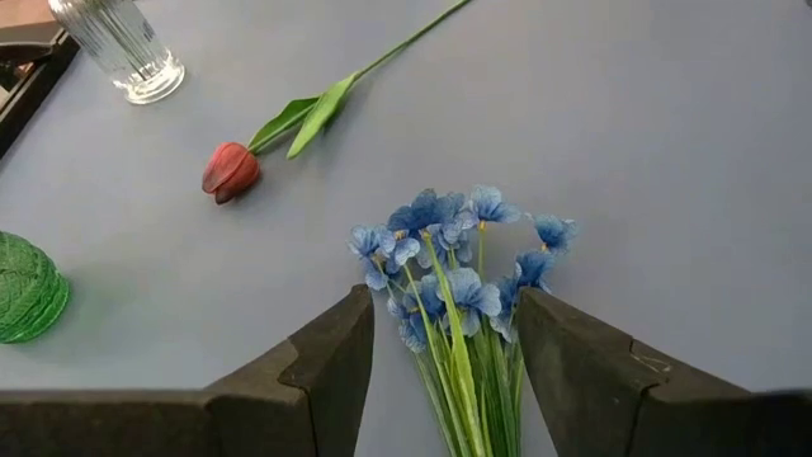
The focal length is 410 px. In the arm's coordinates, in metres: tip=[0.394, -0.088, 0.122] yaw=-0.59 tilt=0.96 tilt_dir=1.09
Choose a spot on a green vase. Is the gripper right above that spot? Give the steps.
Green vase: pixel (34, 291)
Going straight down, the gripper lands at: (464, 393)
Error right in the image ≈ -0.276 m
Error up in the image ≈ 0.072 m
Image right, in the arm's axes = (cos(yaw), sin(yaw)) = (cos(-0.59), sin(-0.59)) = (0.831, -0.556)
Image up, in the arm's axes = (-sin(yaw), cos(yaw)) = (0.556, 0.831)
Move = error right · image right + error up · image up = -0.276 · (0.831, -0.556) + 0.072 · (0.556, 0.831) = (-0.189, 0.213) m
New position = tip + move = (0.394, -0.088) + (-0.189, 0.213) = (0.205, 0.125) m
Length of the move = √((-0.189)² + 0.213²) = 0.285 m
Lined up (within 0.02 m)? 0.285 ≥ 0.02, so no
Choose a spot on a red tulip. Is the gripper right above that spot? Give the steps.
Red tulip: pixel (232, 170)
Going straight down, the gripper lands at: (464, 393)
Error right in the image ≈ -0.156 m
Error up in the image ≈ 0.159 m
Image right, in the arm's axes = (cos(yaw), sin(yaw)) = (cos(-0.59), sin(-0.59)) = (0.831, -0.556)
Image up, in the arm's axes = (-sin(yaw), cos(yaw)) = (0.556, 0.831)
Move = error right · image right + error up · image up = -0.156 · (0.831, -0.556) + 0.159 · (0.556, 0.831) = (-0.041, 0.219) m
New position = tip + move = (0.394, -0.088) + (-0.041, 0.219) = (0.353, 0.131) m
Length of the move = √((-0.041)² + 0.219²) = 0.223 m
Lined up (within 0.02 m)? 0.223 ≥ 0.02, so no
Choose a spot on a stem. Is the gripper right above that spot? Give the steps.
Stem: pixel (401, 46)
Going straight down, the gripper lands at: (464, 393)
Error right in the image ≈ -0.036 m
Error up in the image ≈ 0.307 m
Image right, in the arm's axes = (cos(yaw), sin(yaw)) = (cos(-0.59), sin(-0.59)) = (0.831, -0.556)
Image up, in the arm's axes = (-sin(yaw), cos(yaw)) = (0.556, 0.831)
Move = error right · image right + error up · image up = -0.036 · (0.831, -0.556) + 0.307 · (0.556, 0.831) = (0.141, 0.275) m
New position = tip + move = (0.394, -0.088) + (0.141, 0.275) = (0.535, 0.187) m
Length of the move = √(0.141² + 0.275²) = 0.309 m
Lined up (within 0.02 m)? 0.309 ≥ 0.02, so no
